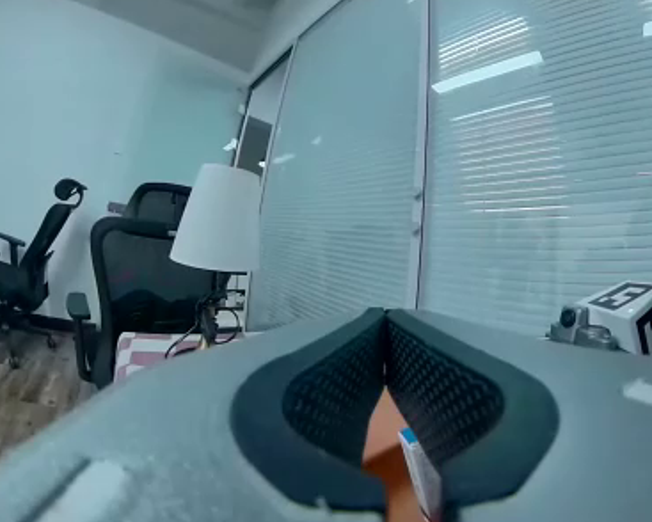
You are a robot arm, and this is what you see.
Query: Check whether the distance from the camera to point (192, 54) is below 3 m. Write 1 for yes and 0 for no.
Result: 1
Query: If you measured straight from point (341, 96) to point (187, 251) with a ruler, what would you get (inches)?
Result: Approx. 35.7 in.
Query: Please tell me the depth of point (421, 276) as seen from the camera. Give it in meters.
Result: Approx. 0.671 m.
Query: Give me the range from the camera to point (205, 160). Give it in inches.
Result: Approx. 82.1 in.
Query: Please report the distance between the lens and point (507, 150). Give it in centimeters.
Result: Approx. 49.2 cm.
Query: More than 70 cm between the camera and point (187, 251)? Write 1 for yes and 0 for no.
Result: 0
